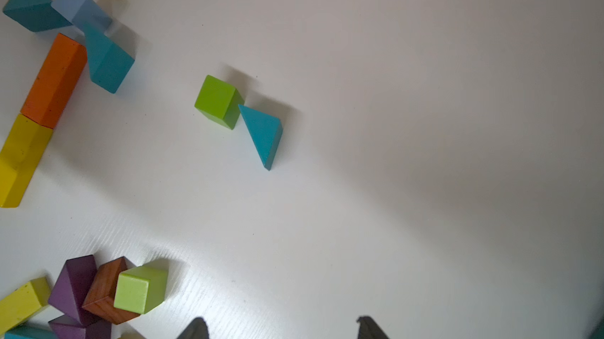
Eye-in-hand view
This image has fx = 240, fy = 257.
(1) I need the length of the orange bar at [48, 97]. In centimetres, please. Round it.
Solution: 9 cm
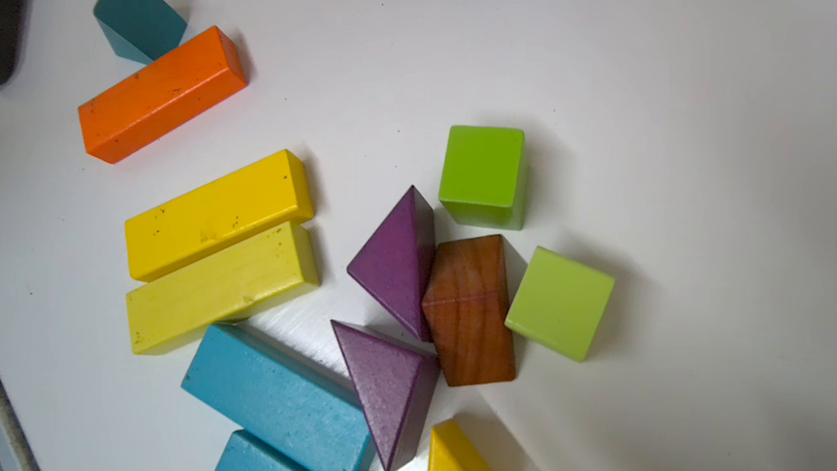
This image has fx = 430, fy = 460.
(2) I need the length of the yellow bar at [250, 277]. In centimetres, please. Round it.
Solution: 9 cm
